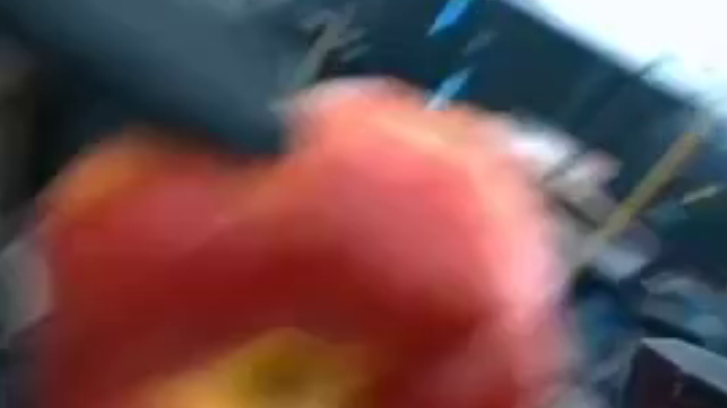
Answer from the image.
How far is the point at (52, 90) from where the picture was taken? -> 5 inches
how far away is the point at (628, 152) from the camera in this shot -> 139 inches
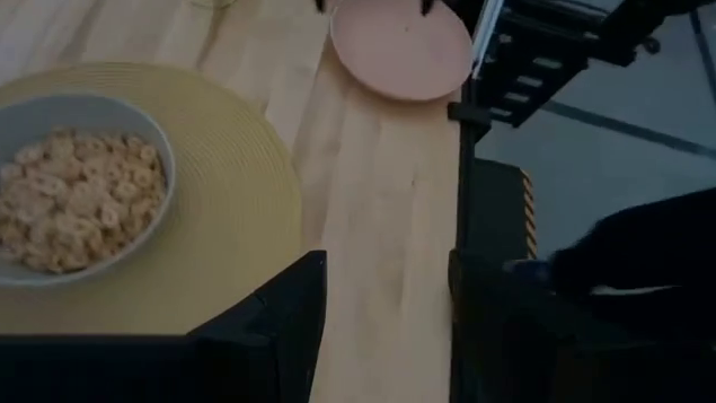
How far is the point at (442, 200) from where the picture was taken? -> 17 inches
how far away is the point at (129, 230) from the camera in this shot -> 12 inches
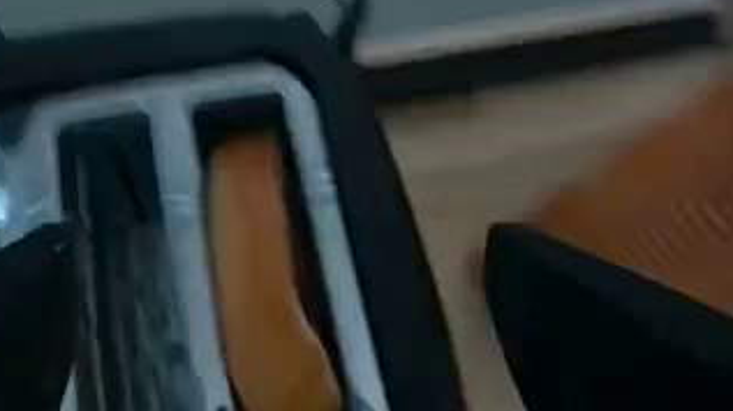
How far is the point at (627, 116) from where the picture was taken? -> 17 inches
how far away is the point at (579, 349) from the camera in this shot -> 4 inches
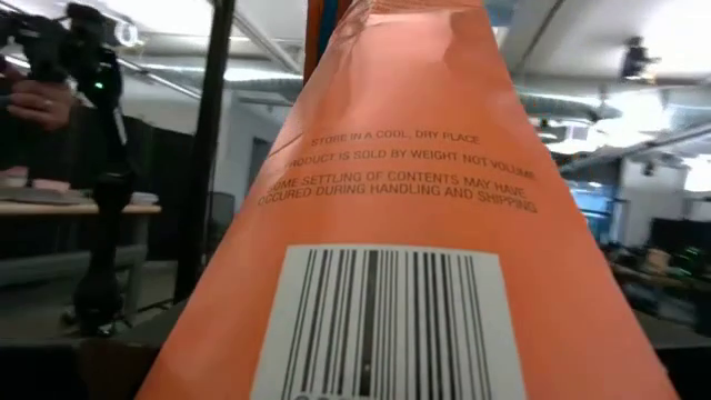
How far is the point at (452, 52) from where the picture was taken? -> 4 inches
how far away is the point at (148, 88) from the camera in this shot -> 178 inches
